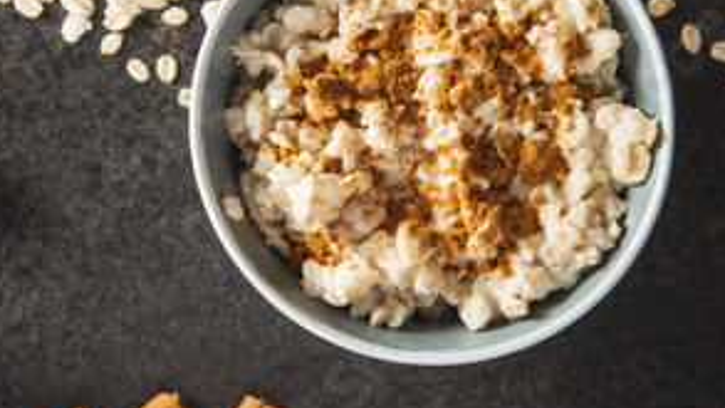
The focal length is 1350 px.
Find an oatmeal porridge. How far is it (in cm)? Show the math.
Location: (439, 124)
Endpoints: (246, 80), (642, 174)
Span in pixels = √((642 − 246)² + (174 − 80)²) = 407 px
Actual span ≈ 10.2 cm
Depth = focal length × actual span / span in pixels = 1350 × 10.2 / 407 = 33.8 cm
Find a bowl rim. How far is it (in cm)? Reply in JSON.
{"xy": [614, 253], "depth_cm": 33.4}
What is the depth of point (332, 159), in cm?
33.7
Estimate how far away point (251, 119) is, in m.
0.351
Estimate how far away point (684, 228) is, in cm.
39.3
